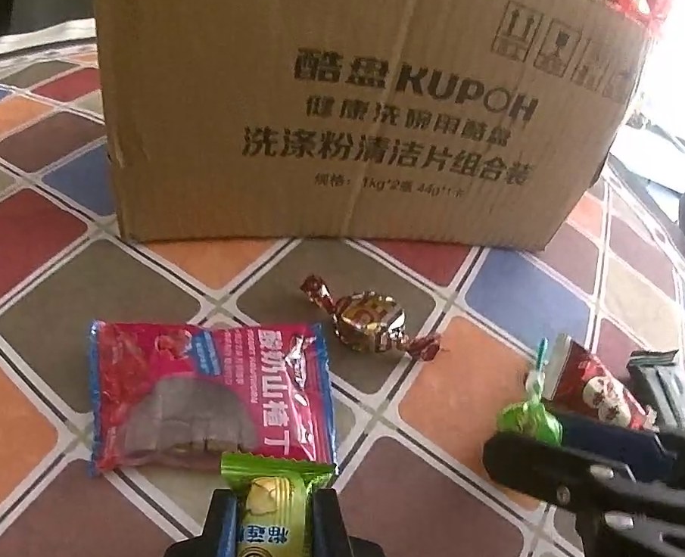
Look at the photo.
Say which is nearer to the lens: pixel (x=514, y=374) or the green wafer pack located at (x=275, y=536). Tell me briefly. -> The green wafer pack located at (x=275, y=536), I think.
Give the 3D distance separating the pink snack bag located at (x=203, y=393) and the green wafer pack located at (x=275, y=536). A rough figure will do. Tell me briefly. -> Estimated: 2 in.
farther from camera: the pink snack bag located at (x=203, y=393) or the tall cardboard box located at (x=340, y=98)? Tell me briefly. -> The tall cardboard box is the farther one.
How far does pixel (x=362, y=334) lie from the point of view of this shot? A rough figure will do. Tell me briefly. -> About 7 in from the camera.
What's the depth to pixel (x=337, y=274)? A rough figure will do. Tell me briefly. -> Around 8 in.
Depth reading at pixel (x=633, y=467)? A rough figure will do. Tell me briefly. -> I'd estimate 5 in.
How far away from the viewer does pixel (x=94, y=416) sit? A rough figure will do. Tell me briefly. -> Its depth is about 5 in.
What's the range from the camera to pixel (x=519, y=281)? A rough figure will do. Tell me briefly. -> 9 in from the camera.
